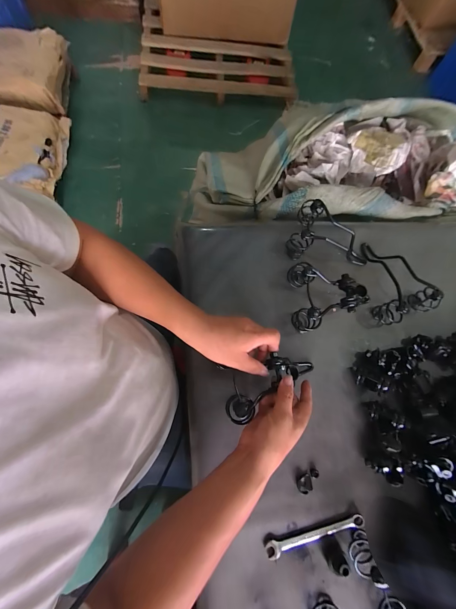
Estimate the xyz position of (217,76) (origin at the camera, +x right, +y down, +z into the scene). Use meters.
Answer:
(-0.066, -1.448, 1.543)

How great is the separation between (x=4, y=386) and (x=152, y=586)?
0.874 feet

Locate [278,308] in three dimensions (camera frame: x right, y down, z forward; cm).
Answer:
(10.3, 0.8, 49.4)

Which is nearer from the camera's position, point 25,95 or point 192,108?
point 25,95

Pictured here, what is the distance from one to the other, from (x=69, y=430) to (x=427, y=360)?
608 millimetres

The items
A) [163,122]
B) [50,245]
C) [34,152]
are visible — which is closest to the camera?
[50,245]

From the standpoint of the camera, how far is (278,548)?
1.240ft

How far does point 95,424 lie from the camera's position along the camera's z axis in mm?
245

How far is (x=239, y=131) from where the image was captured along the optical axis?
62.24 inches

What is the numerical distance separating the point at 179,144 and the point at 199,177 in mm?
990

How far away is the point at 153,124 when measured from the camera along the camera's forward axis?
1526 millimetres

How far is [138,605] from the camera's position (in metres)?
0.249

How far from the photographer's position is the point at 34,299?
21.4 cm

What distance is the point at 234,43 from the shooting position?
1.595m

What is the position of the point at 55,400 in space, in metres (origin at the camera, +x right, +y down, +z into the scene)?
(-0.149, 0.083, 0.210)

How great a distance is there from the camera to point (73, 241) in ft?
1.016

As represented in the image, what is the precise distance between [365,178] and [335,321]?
18.99 inches

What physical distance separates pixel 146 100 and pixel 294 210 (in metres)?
1.589

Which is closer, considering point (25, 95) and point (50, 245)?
point (50, 245)

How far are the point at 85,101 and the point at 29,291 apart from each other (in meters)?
1.856

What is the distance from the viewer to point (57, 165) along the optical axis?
116.5cm

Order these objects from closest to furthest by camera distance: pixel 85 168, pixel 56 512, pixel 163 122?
pixel 56 512 → pixel 85 168 → pixel 163 122

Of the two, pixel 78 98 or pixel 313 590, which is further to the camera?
pixel 78 98
